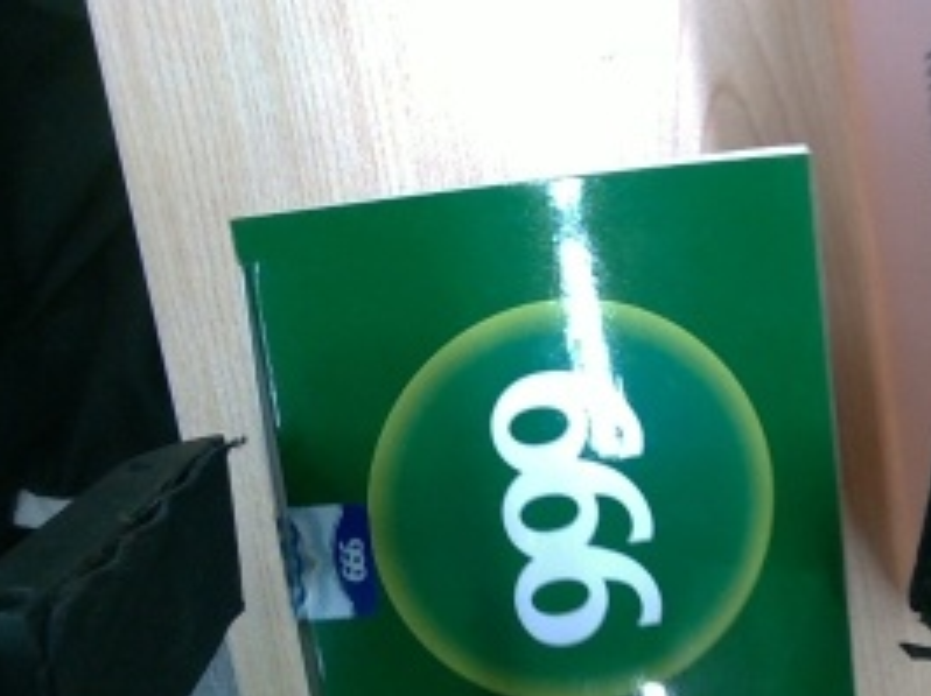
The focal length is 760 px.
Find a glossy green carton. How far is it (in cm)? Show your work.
Pixel: (540, 344)
Endpoints: (285, 531), (830, 459)
Size in the image = √((830 − 285)² + (531 − 459)²) = 550 px
Real size ≈ 7.3 cm
Depth = focal length × real size / size in the image = 760 × 7.3 / 550 = 10.1 cm
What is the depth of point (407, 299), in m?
0.096
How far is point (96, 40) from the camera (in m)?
0.177
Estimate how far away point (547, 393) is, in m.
0.098
